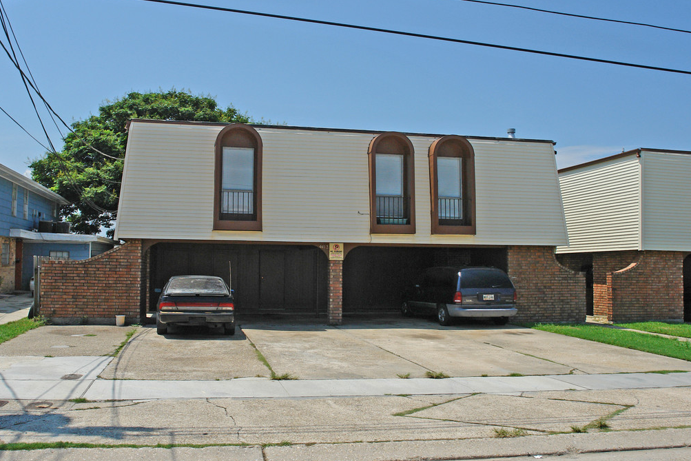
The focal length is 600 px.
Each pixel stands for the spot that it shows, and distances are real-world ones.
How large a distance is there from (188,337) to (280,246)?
8.11 meters

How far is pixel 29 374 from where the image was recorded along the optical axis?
9.06m

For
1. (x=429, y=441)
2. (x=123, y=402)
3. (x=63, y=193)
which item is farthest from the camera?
(x=63, y=193)

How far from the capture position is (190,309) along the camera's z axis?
1365 centimetres

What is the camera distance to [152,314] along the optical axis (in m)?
18.7

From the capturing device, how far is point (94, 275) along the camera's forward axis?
16151 millimetres

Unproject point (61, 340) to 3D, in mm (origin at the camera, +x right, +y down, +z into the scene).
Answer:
(-6035, 2329, 12889)

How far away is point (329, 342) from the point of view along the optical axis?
13749 millimetres

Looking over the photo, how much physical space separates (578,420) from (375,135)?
39.9ft

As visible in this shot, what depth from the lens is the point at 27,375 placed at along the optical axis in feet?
29.4

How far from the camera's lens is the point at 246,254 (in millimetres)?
21515

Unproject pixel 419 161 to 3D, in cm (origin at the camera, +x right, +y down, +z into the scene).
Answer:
(223, -209, 1830)

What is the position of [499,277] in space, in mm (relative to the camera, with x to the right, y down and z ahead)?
(4331, 1314, 16963)

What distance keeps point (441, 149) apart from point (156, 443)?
46.7 ft

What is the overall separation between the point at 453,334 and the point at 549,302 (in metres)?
4.71

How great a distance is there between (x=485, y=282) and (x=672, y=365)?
608 cm

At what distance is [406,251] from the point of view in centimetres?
2300

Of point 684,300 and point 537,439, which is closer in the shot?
point 537,439

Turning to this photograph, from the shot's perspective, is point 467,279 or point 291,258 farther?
point 291,258

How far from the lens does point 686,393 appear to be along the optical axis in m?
9.00

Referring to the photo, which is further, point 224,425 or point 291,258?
point 291,258

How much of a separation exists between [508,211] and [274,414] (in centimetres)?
1309

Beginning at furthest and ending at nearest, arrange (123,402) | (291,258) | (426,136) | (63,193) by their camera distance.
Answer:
(63,193) → (291,258) → (426,136) → (123,402)
